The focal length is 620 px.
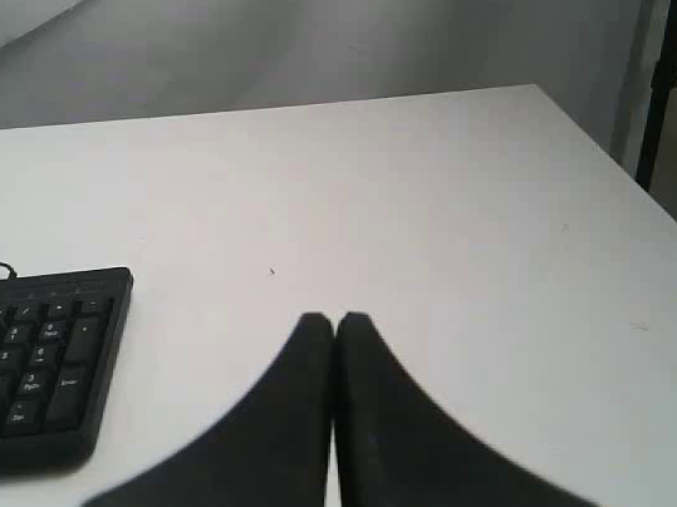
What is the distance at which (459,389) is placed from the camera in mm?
342

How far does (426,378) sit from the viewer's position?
1.143 feet

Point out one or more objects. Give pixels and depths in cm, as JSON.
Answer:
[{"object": "dark stand leg", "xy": [668, 54], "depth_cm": 89.6}]

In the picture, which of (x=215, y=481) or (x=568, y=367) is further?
(x=568, y=367)

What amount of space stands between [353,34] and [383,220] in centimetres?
45.6

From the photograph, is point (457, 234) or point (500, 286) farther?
point (457, 234)

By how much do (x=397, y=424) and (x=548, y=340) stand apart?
31.5 cm

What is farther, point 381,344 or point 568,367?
point 568,367

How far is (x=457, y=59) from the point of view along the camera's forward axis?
872 millimetres

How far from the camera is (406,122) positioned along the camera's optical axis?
0.620 m

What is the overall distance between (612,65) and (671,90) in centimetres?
9.6

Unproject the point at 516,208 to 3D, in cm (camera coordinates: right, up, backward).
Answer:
(13.8, 3.5, -48.3)

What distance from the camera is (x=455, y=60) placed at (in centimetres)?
87.3

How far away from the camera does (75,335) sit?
1.159 feet

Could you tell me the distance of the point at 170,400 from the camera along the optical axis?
342 mm

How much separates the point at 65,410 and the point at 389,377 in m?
0.269

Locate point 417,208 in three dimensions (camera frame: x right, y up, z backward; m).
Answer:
(0.062, 0.035, -0.488)

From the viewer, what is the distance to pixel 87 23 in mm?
805
